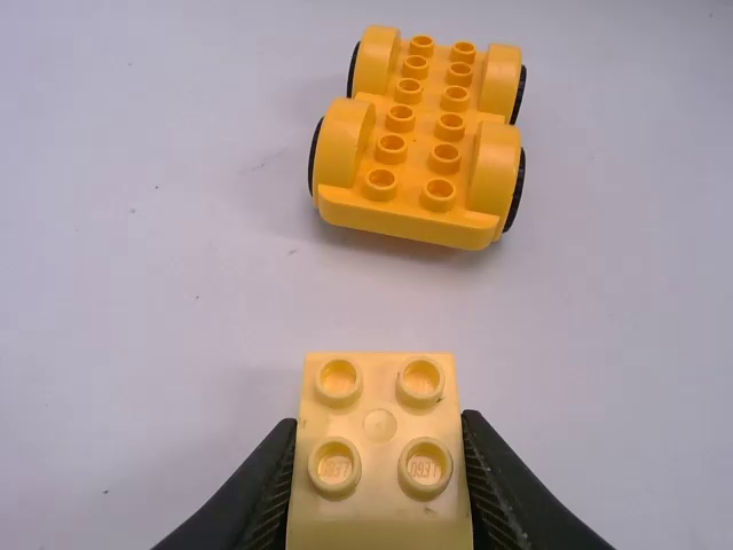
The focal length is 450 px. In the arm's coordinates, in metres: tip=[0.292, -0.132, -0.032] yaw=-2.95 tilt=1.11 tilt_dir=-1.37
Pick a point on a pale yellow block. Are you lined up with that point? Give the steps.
Pale yellow block: at (380, 450)
Where the gripper would land if lowered straight down: (378, 441)
Gap right in the picture ≈ 0.000 m
Gap up in the picture ≈ -0.005 m
Picture right, in the arm's axes = (cos(yaw), sin(yaw)) = (cos(-2.95), sin(-2.95)) = (-0.982, -0.190)
Picture up, in the arm's axes = (-sin(yaw), cos(yaw)) = (0.190, -0.982)
Move = gap right × picture right + gap up × picture up = 0.000 × (-0.982, -0.190) + (-0.005) × (0.190, -0.982) = (-0.001, 0.005) m
Target = tip + move = (0.292, -0.132) + (-0.001, 0.005) = (0.291, -0.127) m
Distance to move = √((-0.001)² + 0.005²) = 0.005 m
Lined up (within 0.02 m)? 0.005 < 0.02, so yes
